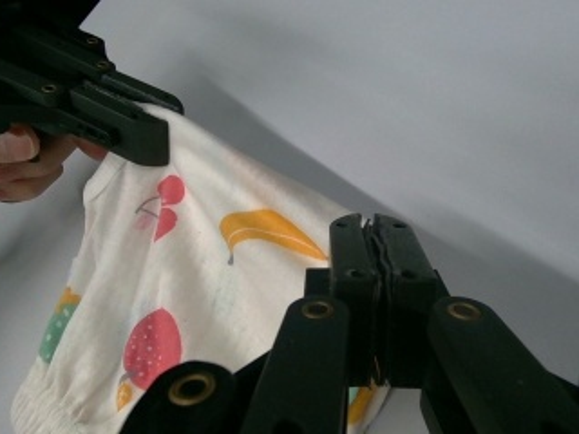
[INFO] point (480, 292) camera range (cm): 11
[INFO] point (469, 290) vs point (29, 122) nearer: point (469, 290)
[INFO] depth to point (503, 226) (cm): 12
